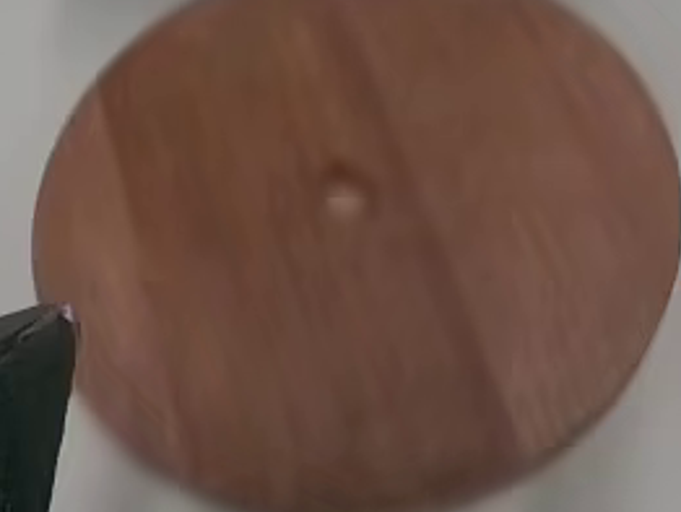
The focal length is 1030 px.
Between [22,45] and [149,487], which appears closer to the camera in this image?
[149,487]

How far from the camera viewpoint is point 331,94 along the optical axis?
0.24m

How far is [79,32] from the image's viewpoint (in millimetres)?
269

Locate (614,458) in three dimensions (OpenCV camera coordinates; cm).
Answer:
(5.4, 4.0, 20.3)

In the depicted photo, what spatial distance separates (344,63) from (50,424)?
0.525 feet

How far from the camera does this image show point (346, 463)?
199 millimetres

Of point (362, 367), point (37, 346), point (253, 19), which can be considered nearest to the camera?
point (37, 346)

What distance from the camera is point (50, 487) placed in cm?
9.7

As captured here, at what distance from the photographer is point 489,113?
0.755 feet

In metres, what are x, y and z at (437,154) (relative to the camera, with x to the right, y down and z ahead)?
(0.022, -0.022, 0.227)

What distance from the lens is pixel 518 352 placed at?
8.04 inches

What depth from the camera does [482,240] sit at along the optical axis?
0.22 metres

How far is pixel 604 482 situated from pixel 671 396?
23 mm

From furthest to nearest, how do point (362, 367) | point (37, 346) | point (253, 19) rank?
point (253, 19), point (362, 367), point (37, 346)

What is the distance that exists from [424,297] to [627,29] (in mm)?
89

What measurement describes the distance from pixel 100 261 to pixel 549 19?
0.12 m

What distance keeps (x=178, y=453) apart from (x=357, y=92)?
0.299ft

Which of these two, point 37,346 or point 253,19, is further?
point 253,19

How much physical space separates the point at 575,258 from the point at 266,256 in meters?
0.07

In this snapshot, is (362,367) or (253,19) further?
(253,19)

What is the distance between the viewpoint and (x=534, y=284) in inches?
8.28

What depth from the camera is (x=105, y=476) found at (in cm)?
21.6

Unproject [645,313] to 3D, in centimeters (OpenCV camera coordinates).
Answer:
(6.1, 1.1, 20.5)
